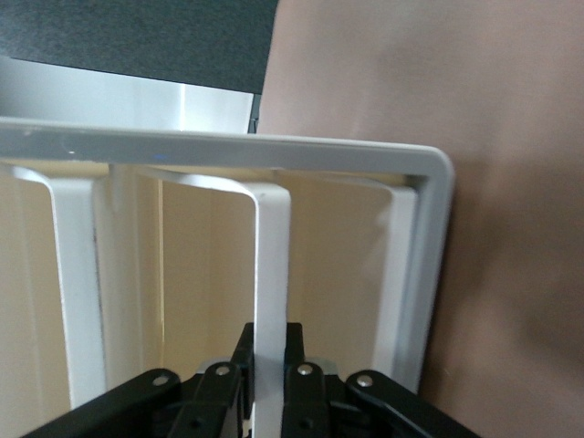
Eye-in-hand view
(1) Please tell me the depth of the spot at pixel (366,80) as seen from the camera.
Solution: 0.26 m
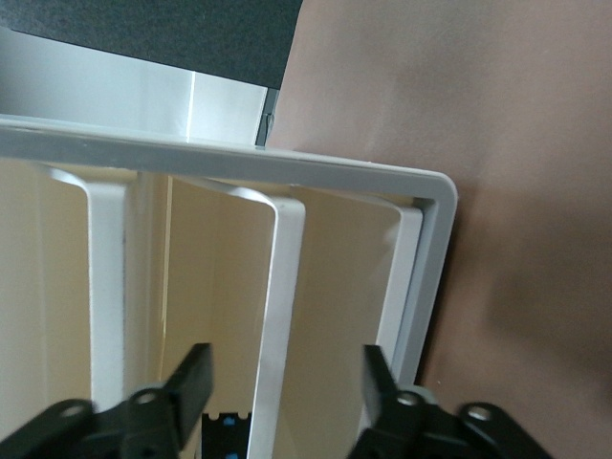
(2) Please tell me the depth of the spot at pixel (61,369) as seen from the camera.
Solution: 0.26 m
